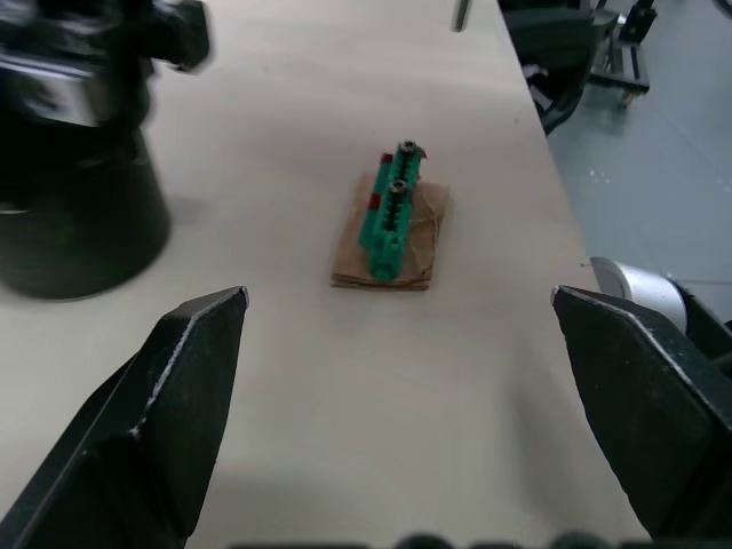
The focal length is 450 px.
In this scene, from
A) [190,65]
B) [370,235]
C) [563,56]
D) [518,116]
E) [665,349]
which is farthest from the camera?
[563,56]

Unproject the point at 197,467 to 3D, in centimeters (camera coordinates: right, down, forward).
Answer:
(-2.6, 3.1, 7.2)

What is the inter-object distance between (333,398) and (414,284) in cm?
4.2

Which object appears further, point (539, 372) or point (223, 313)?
point (539, 372)

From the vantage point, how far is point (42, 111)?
0.268 ft

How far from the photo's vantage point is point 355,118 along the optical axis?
0.649ft

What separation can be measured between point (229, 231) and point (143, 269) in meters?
0.03

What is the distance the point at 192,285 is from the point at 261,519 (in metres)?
0.07

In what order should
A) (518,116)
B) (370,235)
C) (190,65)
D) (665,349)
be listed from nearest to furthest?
1. (665,349)
2. (190,65)
3. (370,235)
4. (518,116)

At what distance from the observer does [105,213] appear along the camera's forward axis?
4.23 inches

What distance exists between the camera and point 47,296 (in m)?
0.12

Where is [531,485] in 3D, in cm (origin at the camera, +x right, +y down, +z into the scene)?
(3.5, 4.5, 9.4)

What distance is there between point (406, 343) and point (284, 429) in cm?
3.8

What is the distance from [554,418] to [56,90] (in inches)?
4.76

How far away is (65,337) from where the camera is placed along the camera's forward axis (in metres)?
0.11

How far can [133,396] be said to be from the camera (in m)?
0.06

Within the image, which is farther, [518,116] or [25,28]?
[518,116]

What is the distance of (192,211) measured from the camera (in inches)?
5.87

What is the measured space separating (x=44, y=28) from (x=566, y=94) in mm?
975

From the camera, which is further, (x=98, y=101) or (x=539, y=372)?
(x=539, y=372)

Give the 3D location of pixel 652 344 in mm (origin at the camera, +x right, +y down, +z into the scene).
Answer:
(44, 11, 69)

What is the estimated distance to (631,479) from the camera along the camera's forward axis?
7.3 cm

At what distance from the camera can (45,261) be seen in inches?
4.25
